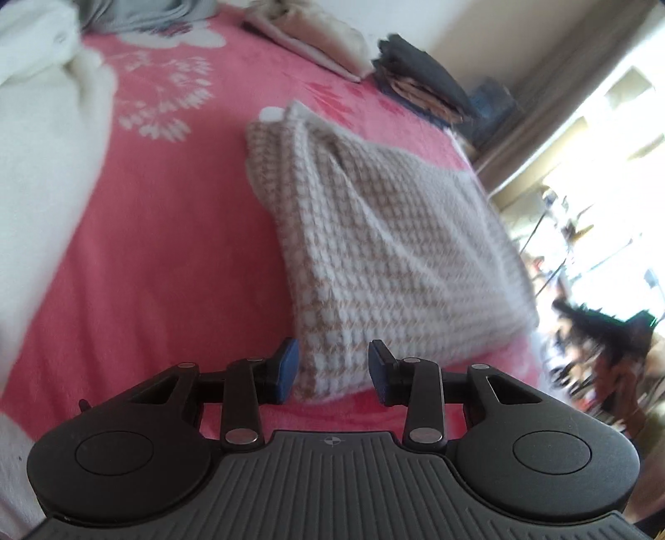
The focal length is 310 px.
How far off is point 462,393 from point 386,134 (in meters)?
0.520

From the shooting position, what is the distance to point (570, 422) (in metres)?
0.054

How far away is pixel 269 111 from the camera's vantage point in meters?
0.345

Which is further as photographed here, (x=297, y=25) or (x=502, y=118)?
(x=502, y=118)

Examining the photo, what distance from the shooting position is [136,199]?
196mm

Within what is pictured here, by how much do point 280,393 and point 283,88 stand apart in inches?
17.30

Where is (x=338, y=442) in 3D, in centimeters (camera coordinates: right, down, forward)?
(0.1, 3.7, 6.1)

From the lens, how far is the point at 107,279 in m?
0.160

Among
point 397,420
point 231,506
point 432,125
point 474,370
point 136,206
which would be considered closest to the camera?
point 231,506

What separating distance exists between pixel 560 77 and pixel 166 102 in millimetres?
1899

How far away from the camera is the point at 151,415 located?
0.199ft

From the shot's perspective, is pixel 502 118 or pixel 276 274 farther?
pixel 502 118

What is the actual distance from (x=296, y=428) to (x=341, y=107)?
48.1 centimetres

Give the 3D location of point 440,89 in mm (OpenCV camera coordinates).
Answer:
(257, -444, 626)

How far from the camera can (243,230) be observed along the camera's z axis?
0.241m

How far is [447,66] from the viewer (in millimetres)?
1352

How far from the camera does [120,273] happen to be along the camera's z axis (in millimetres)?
167
